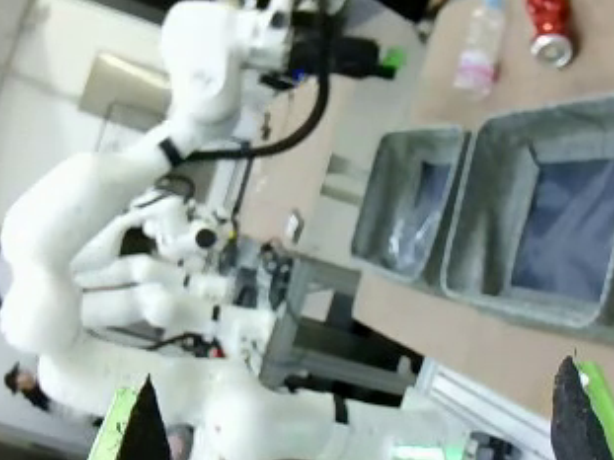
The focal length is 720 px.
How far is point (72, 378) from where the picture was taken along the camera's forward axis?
0.974m

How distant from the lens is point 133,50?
231.64 inches

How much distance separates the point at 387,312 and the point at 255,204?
1489 mm

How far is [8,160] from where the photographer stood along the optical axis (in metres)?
5.595

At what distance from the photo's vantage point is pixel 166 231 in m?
2.085

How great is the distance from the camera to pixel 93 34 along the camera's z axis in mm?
5808

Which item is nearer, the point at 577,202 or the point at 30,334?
the point at 577,202

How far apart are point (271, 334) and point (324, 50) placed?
1.184m

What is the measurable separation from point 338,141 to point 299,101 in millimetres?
405

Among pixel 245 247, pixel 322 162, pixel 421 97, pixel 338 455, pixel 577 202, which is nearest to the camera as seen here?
pixel 577 202

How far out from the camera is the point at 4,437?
17.366 feet

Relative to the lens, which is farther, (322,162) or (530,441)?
(322,162)

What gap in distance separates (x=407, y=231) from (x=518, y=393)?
0.427m

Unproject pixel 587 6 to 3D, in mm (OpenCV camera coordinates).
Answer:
(358, -282, 851)

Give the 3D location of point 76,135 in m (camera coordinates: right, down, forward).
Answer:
(-1.895, -0.765, 5.733)

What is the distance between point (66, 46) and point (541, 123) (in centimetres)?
564.3

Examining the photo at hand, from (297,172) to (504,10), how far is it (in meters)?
1.222

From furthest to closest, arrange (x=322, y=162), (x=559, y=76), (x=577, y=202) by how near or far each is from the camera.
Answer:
(x=322, y=162), (x=559, y=76), (x=577, y=202)

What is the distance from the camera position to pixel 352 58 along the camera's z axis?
99.5 cm

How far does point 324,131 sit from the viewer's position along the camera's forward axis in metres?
2.104

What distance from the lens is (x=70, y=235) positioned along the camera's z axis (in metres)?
0.952

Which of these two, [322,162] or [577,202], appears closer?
[577,202]

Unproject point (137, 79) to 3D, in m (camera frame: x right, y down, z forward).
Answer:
(-1.408, -1.233, 5.827)
